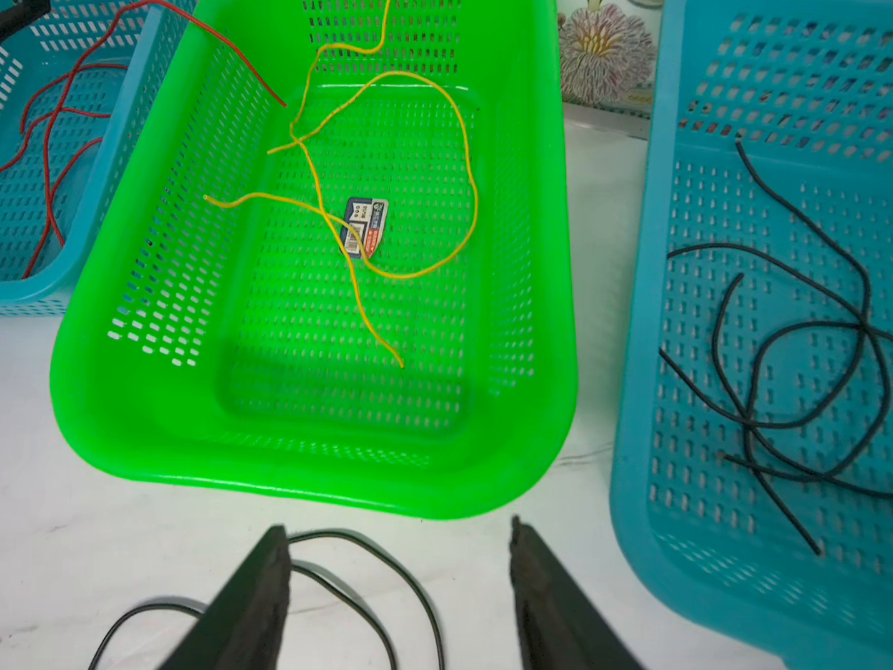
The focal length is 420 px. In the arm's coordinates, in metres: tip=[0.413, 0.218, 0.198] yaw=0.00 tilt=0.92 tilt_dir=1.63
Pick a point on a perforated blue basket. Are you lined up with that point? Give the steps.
Perforated blue basket: pixel (856, 79)
Spot straight below the gripper: (423, 545)
Error right in the picture ≈ 0.300 m
Error up in the picture ≈ 0.268 m
Picture right, in the arm's axes = (cos(yaw), sin(yaw)) = (cos(0.00), sin(0.00)) = (1.000, 0.000)
Picture up, in the arm's axes = (-sin(yaw), cos(yaw)) = (0.000, 1.000)
Move = error right × picture right + error up × picture up = 0.300 × (1.000, 0.000) + 0.268 × (0.000, 1.000) = (0.300, 0.268) m
Target = tip + move = (0.413, 0.218) + (0.300, 0.268) = (0.713, 0.486) m
Distance to move = √(0.300² + 0.268²) = 0.402 m
Lined up (within 0.02 m)? 0.402 ≥ 0.02, so no
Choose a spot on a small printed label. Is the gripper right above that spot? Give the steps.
Small printed label: pixel (364, 217)
Spot straight below the gripper: (423, 545)
Error right in the picture ≈ -0.045 m
Error up in the picture ≈ 0.222 m
Picture right, in the arm's axes = (cos(yaw), sin(yaw)) = (cos(0.00), sin(0.00)) = (1.000, 0.000)
Picture up, in the arm's axes = (-sin(yaw), cos(yaw)) = (0.000, 1.000)
Move = error right × picture right + error up × picture up = -0.045 × (1.000, 0.000) + 0.222 × (0.000, 1.000) = (-0.045, 0.222) m
Target = tip + move = (0.413, 0.218) + (-0.045, 0.222) = (0.368, 0.440) m
Distance to move = √((-0.045)² + 0.222²) = 0.227 m
Lined up (within 0.02 m)? 0.227 ≥ 0.02, so no
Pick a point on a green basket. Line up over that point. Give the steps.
Green basket: pixel (222, 375)
Spot straight below the gripper: (423, 545)
Error right in the picture ≈ -0.143 m
Error up in the picture ≈ 0.100 m
Picture right, in the arm's axes = (cos(yaw), sin(yaw)) = (cos(0.00), sin(0.00)) = (1.000, 0.000)
Picture up, in the arm's axes = (-sin(yaw), cos(yaw)) = (0.000, 1.000)
Move = error right × picture right + error up × picture up = -0.143 × (1.000, 0.000) + 0.100 × (0.000, 1.000) = (-0.143, 0.100) m
Target = tip + move = (0.413, 0.218) + (-0.143, 0.100) = (0.270, 0.318) m
Distance to move = √((-0.143)² + 0.100²) = 0.174 m
Lined up already (within 0.02 m)? 0.174 ≥ 0.02, so no
